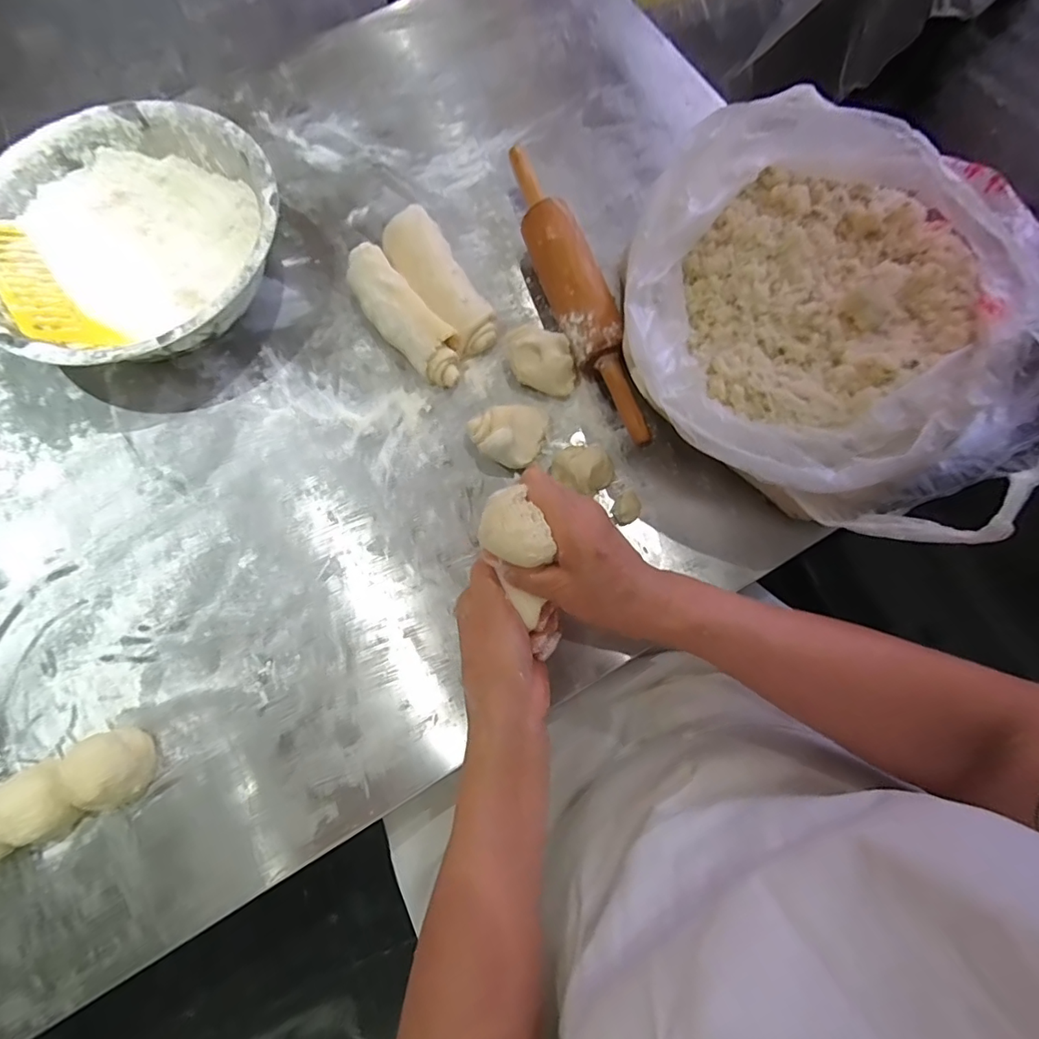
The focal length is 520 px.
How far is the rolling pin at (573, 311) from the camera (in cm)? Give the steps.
Endpoints: (509, 150), (648, 443)
Actual size ≈ 31.2 cm
Size in pixels = √((648 − 509)² + (443 − 150)²) = 324 px
Depth = focal length × actual size ÷ size in pixels = 520 × 31.2 ÷ 324 = 50.1 cm
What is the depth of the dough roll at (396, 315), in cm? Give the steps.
Endpoints: (349, 255), (458, 377)
Actual size ≈ 15.9 cm
Size in pixels = √((458 − 349)² + (377 − 255)²) = 164 px
Depth = focal length × actual size ÷ size in pixels = 520 × 15.9 ÷ 164 = 50.4 cm
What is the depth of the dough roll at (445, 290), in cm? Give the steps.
Endpoints: (395, 214), (484, 352)
Actual size ≈ 16.3 cm
Size in pixels = √((484 − 395)² + (352 − 214)²) = 164 px
Depth = focal length × actual size ÷ size in pixels = 520 × 16.3 ÷ 164 = 51.7 cm
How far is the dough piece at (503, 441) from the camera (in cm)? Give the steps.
Endpoints: (467, 429), (548, 429)
Actual size ≈ 7.4 cm
Size in pixels = 548 − 467 = 81 px
Depth = focal length × actual size ÷ size in pixels = 520 × 7.4 ÷ 81 = 47.5 cm
